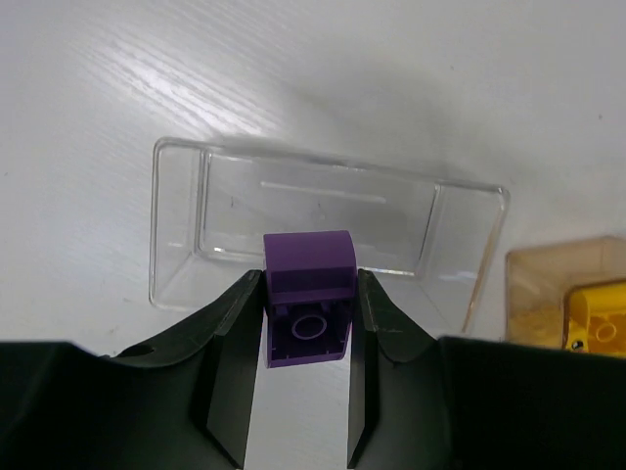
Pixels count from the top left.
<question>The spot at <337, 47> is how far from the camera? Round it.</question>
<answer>21 cm</answer>
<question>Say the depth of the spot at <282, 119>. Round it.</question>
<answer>22 cm</answer>
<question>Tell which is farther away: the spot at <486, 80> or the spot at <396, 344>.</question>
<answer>the spot at <486, 80></answer>
